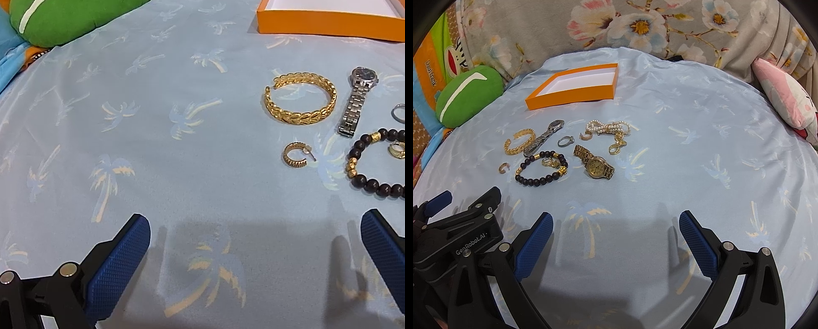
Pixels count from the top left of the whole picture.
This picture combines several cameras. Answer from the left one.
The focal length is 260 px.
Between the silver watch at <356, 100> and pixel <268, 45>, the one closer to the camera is the silver watch at <356, 100>.
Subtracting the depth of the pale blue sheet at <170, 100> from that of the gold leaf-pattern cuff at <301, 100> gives -3.7 cm.
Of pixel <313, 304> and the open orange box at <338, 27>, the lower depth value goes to pixel <313, 304>.
